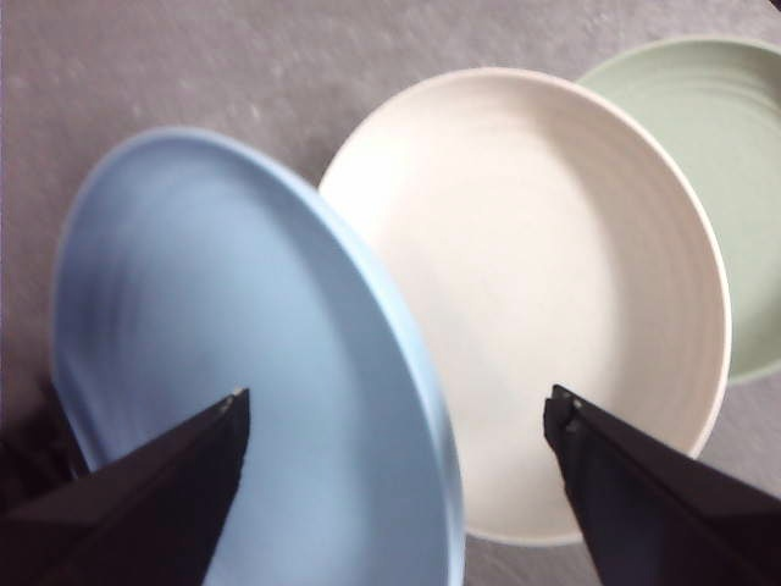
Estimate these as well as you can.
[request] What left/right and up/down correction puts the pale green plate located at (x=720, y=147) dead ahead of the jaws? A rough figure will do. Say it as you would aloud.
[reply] right by one hundred eighty-nine millimetres, then up by thirty-eight millimetres
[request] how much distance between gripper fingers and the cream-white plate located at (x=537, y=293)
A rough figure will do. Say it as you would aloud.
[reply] one hundred twenty-six millimetres
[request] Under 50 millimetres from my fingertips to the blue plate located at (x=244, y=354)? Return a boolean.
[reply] false
